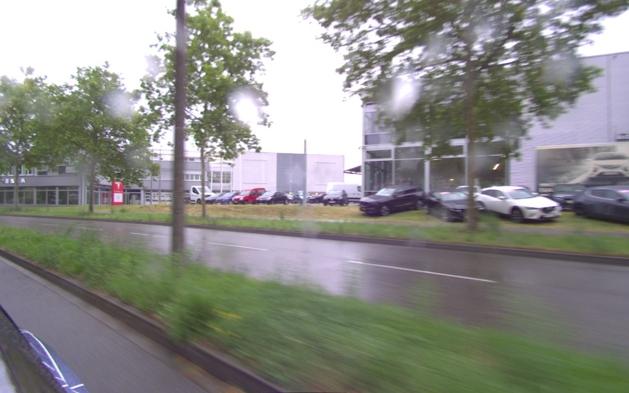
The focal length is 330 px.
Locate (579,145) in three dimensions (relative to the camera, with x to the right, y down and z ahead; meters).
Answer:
(17.54, -3.13, 21.22)

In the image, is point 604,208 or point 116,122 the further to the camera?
point 116,122

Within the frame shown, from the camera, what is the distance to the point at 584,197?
47.9 feet

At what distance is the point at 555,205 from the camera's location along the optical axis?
14.4 m

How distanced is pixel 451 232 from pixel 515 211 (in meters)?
6.35

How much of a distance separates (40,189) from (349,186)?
50250mm

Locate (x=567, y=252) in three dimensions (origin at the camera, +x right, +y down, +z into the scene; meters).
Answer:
(6.01, 1.30, 7.61)

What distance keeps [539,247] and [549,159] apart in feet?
58.0

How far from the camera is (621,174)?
2024cm

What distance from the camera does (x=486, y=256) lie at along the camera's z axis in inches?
331

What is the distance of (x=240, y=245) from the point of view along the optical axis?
10820 millimetres

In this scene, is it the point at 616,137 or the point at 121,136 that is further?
the point at 121,136

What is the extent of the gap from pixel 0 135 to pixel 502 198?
44366 mm

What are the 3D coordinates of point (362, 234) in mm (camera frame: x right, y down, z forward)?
(1831, 1333, 11309)

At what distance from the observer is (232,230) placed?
1535cm

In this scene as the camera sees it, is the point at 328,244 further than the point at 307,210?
No

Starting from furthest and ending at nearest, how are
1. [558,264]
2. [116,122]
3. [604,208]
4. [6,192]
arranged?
[6,192], [116,122], [604,208], [558,264]

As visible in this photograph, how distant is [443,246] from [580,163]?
60.2 ft

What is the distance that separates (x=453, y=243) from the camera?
30.5 ft

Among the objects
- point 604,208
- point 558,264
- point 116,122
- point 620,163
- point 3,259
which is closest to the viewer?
point 558,264

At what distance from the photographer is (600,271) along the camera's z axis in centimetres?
727

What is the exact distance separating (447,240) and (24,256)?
1113 cm

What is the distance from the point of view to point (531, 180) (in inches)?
881
